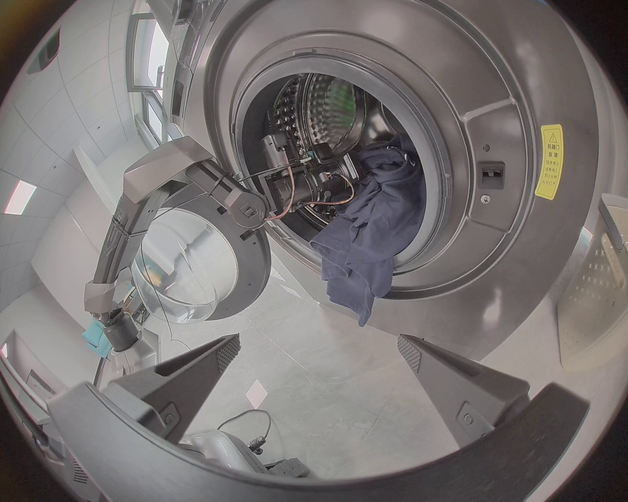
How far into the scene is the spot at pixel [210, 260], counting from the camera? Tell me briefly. Somewhere near 35.4 cm.
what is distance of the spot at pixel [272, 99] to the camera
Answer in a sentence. The depth is 19.0 cm.
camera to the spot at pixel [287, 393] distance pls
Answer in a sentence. It's 45.3 cm away.
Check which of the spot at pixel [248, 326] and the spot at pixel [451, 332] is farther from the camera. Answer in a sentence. My answer is the spot at pixel [248, 326].
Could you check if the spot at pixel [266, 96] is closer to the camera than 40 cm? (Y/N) Y
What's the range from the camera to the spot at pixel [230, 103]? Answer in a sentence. The camera is 17.3 cm from the spot at pixel [230, 103].
